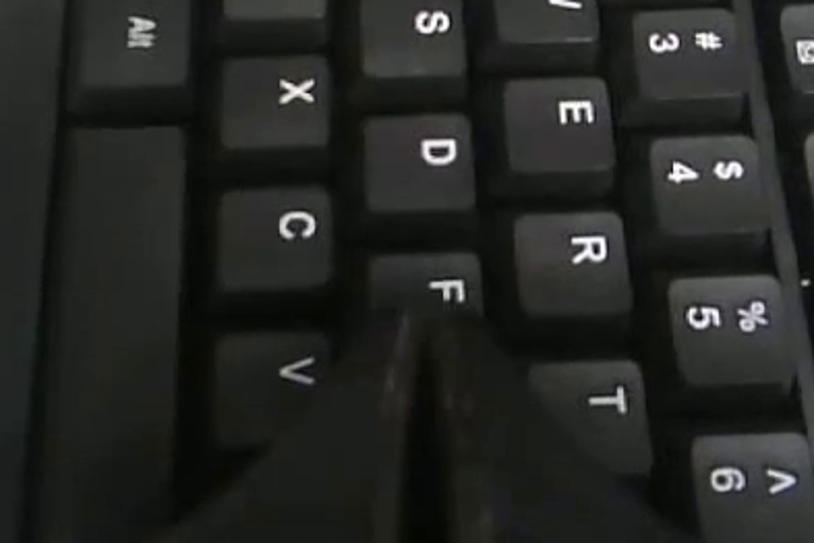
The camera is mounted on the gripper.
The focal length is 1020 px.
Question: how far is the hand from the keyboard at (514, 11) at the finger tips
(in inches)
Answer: 2.3in.

